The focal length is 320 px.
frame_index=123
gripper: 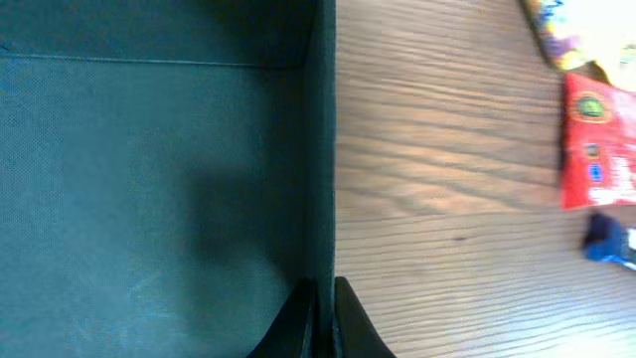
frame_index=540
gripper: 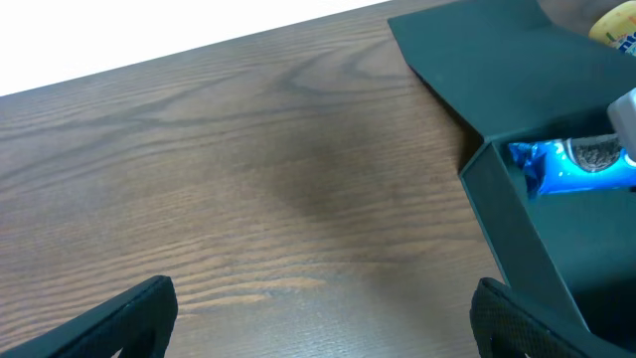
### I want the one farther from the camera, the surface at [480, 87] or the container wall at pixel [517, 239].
The surface at [480, 87].

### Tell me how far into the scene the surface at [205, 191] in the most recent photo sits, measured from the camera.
Approximately 14.8 inches.

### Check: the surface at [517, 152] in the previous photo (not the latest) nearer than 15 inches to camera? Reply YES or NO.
YES.

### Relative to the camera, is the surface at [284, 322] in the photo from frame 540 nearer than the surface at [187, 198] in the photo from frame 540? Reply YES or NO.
YES.

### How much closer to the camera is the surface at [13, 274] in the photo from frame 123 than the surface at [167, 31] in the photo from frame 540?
11.7 inches.

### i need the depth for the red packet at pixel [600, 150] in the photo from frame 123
Approximately 9.4 inches.

